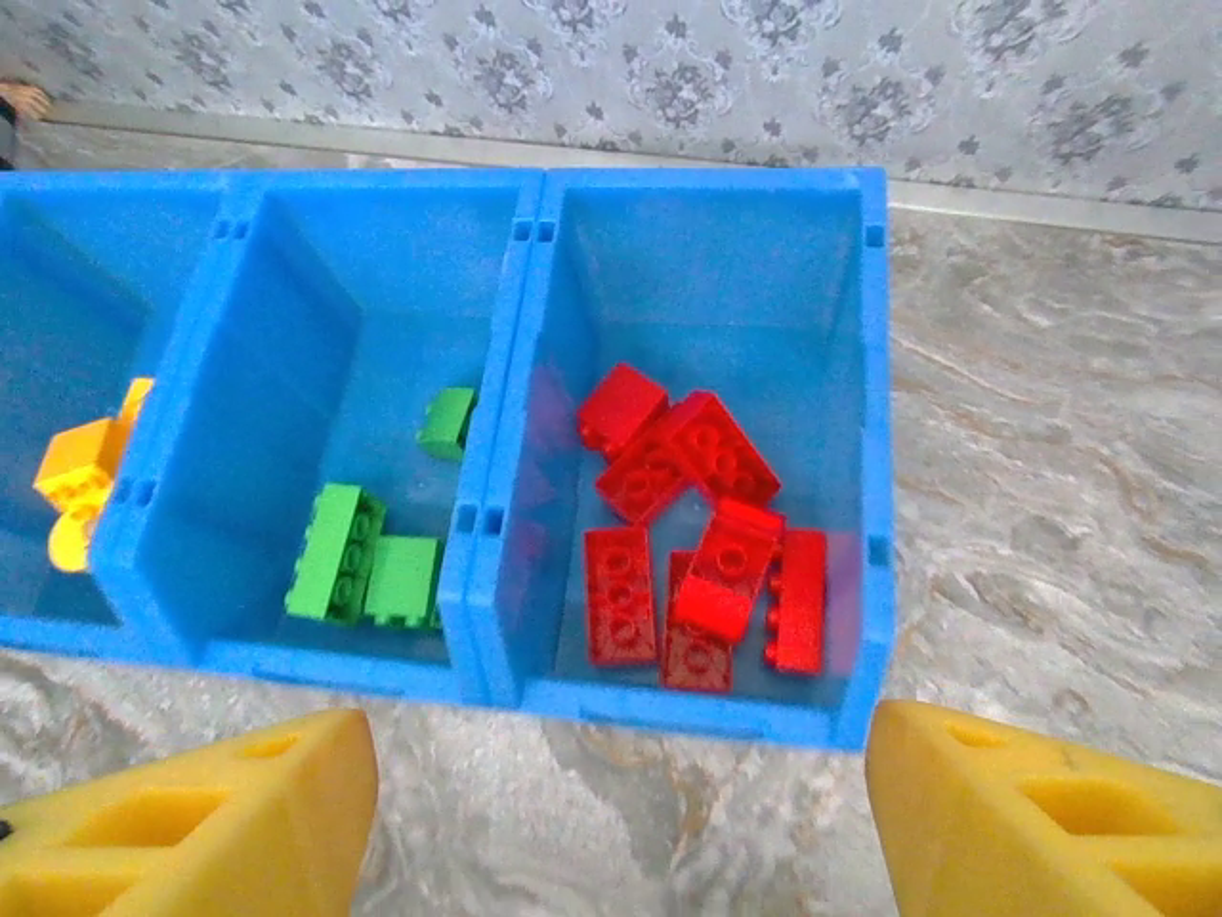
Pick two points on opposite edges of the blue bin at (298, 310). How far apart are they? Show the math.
True span: about 24.3 cm
Endpoints: (446, 170), (446, 700)
Span in the image = 700 - 170 = 530 px
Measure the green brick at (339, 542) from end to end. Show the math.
True span: about 6.5 cm
Endpoints: (319, 620), (354, 485)
Span in the image = sqrt((354 - 319)^2 + (620 - 485)^2) = 139 px
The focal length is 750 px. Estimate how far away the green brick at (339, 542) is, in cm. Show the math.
Distance = focal length * true span / span in the image = 750 * 6.5 / 139 = 35.1 cm
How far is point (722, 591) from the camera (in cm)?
32.6
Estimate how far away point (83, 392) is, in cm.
44.6
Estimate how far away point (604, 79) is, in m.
0.462
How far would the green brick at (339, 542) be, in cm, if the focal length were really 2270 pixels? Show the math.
Distance = focal length * true span / span in the image = 2270 * 6.5 / 139 = 106.2 cm
